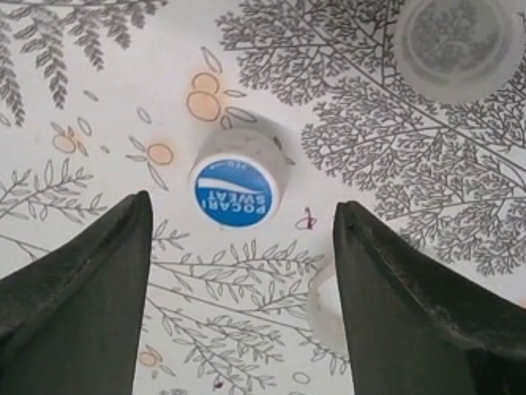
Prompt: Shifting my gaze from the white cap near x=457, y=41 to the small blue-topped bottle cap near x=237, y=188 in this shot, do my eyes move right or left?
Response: left

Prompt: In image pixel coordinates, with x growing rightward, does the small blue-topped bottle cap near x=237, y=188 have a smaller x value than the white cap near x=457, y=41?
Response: yes

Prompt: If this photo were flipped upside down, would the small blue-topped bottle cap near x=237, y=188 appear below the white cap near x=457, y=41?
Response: no

